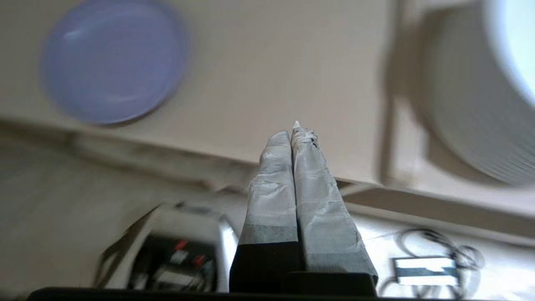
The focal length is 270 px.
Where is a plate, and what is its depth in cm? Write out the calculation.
Location: (113, 60)
Opposite edges: (40, 62), (187, 62)
Span in pixels = 187 − 40 = 147 px
Physical span ≈ 19.1 cm
Distance from the camera = focal length × physical span / span in pixels = 270 × 19.1 / 147 = 35.1 cm
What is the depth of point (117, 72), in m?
0.344
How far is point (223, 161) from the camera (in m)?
0.328
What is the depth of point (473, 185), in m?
0.312
